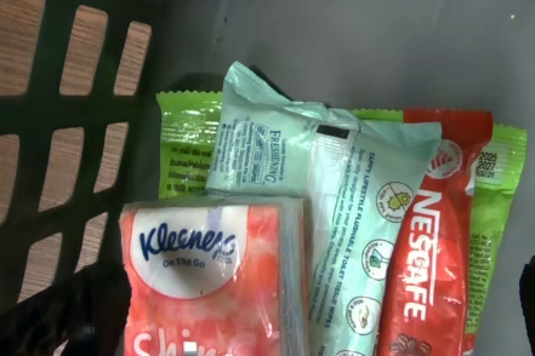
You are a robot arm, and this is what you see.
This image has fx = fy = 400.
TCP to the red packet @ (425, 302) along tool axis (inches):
1.1
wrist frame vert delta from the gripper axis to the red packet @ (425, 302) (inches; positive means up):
-1.6
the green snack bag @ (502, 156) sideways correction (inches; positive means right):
2.7
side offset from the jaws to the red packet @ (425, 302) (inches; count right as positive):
1.4
